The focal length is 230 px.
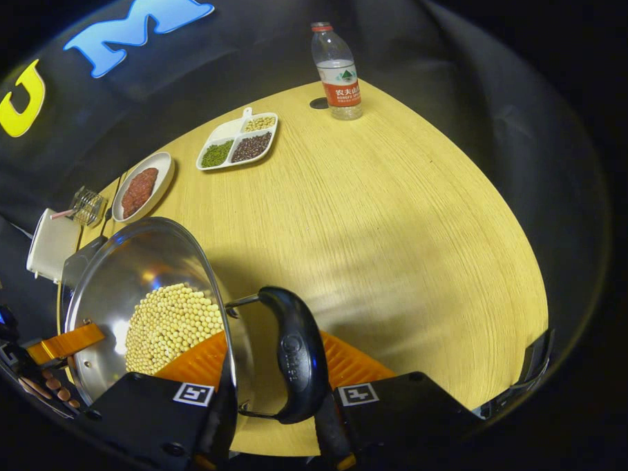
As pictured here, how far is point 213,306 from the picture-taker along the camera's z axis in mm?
176

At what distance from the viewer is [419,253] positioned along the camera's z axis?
8.70 inches

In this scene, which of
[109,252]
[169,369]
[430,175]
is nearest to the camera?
[169,369]

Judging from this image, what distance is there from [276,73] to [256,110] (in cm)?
14.0

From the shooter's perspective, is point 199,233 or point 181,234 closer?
point 181,234

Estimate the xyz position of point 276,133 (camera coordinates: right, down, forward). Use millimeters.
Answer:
(-63, -220, 377)

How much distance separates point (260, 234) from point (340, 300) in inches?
5.40

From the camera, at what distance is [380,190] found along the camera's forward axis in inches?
10.56

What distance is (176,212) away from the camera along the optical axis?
34.2 cm

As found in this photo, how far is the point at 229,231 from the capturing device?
0.962ft

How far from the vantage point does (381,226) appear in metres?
0.24

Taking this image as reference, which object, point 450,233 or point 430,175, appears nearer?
point 450,233

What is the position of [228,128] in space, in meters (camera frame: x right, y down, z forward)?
(-0.176, -0.270, 0.405)

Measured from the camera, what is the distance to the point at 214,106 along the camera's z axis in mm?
458

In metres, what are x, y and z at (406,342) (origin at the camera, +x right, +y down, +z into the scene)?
(0.096, 0.117, 0.181)

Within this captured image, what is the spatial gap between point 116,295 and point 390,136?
46.8 cm

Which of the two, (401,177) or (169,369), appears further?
(401,177)

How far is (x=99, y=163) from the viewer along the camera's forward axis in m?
0.41

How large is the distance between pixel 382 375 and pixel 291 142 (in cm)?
37.9

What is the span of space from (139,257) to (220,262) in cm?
10.9

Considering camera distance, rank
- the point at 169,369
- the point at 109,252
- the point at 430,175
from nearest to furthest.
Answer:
the point at 169,369
the point at 109,252
the point at 430,175

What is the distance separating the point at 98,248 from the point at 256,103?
1.799ft

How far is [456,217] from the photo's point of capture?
0.23 m
